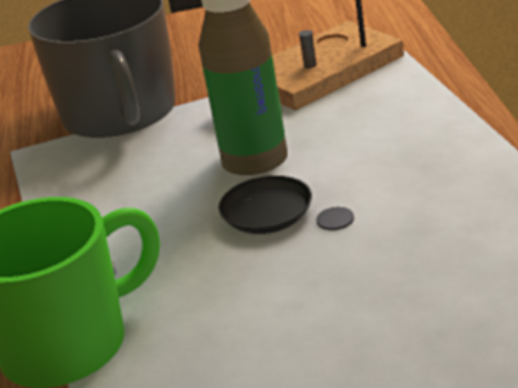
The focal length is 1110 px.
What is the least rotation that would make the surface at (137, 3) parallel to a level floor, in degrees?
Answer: 89°
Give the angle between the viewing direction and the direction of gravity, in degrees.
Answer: 58°
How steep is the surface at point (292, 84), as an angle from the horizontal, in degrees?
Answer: 1°
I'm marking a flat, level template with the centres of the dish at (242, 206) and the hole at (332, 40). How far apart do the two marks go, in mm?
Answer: 216mm
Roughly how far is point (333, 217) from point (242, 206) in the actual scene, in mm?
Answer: 61mm
